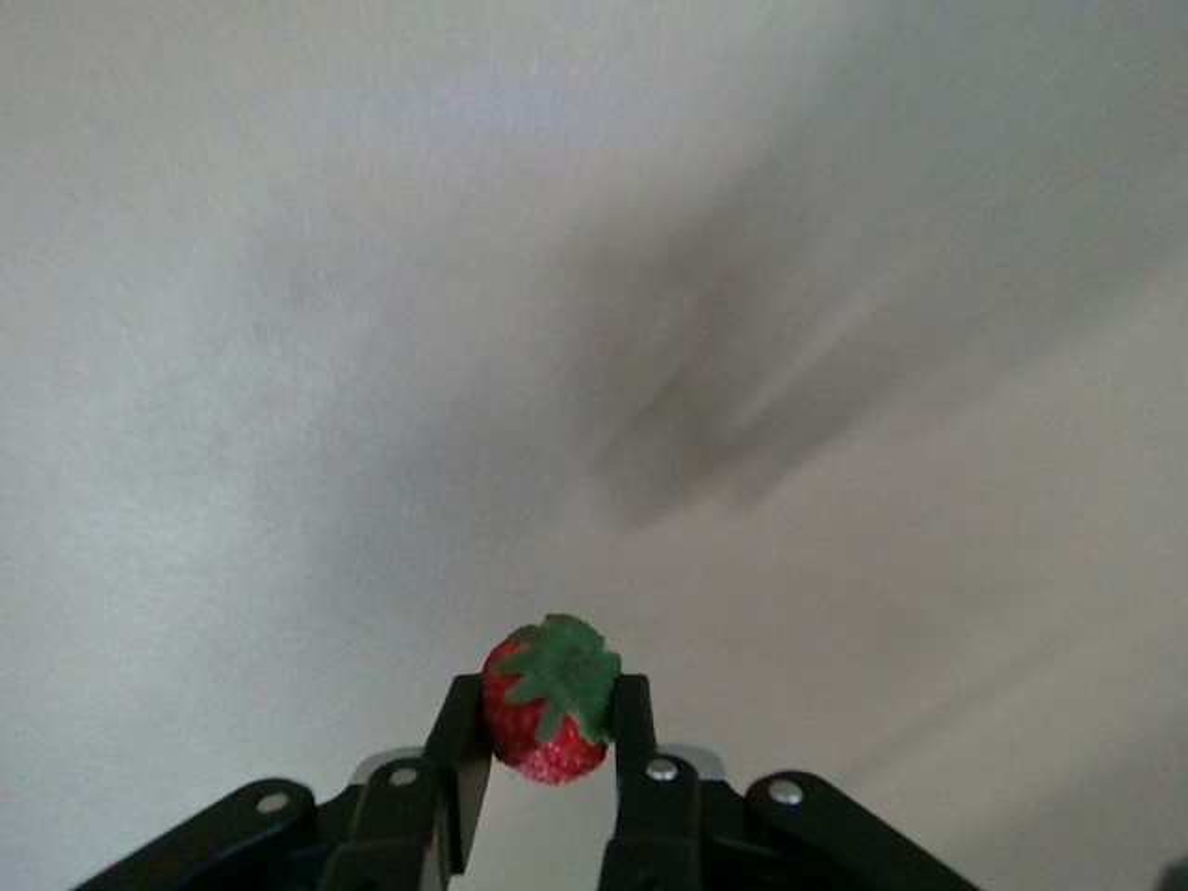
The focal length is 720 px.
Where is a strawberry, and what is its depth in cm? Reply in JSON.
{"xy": [550, 676], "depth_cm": 14.2}
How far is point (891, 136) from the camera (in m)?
0.165
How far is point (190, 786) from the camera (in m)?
0.271
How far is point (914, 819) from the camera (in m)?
0.281
